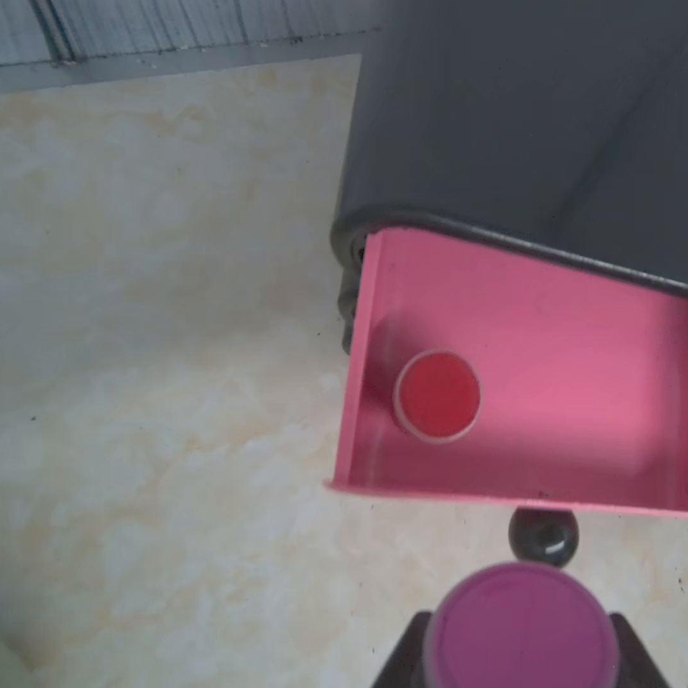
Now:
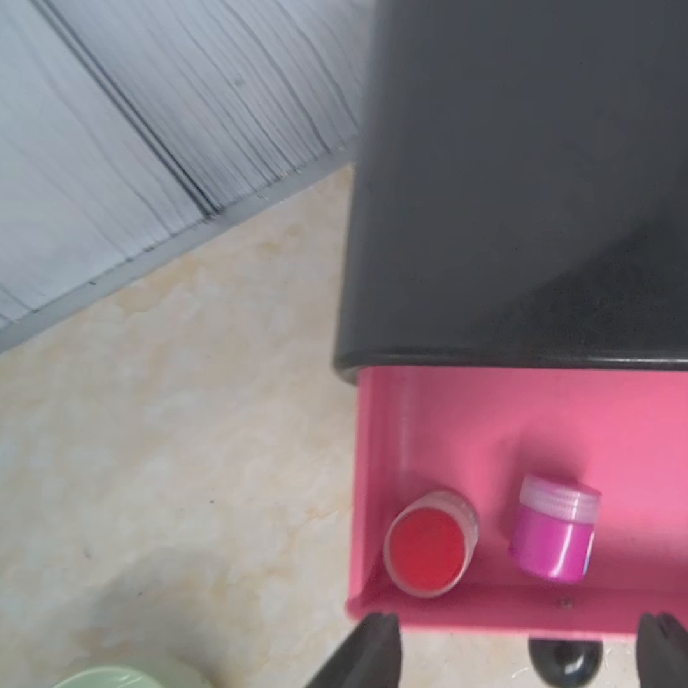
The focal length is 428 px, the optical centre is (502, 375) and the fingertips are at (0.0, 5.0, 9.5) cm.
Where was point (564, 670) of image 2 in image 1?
[545, 550]
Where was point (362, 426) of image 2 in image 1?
[367, 281]
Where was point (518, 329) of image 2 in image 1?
[536, 224]
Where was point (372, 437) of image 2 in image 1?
[376, 292]
